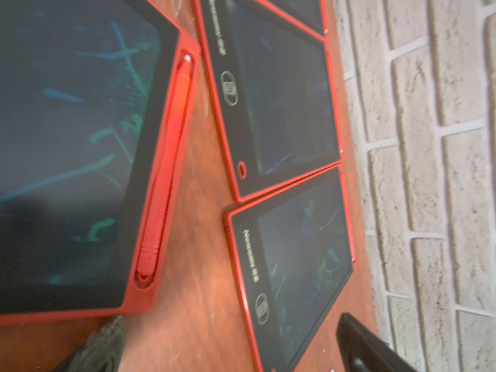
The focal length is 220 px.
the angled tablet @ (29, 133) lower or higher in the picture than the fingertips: higher
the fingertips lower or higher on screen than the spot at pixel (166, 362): higher
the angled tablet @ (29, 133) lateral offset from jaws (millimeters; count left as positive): +72
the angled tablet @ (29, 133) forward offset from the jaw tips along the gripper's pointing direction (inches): 0.6
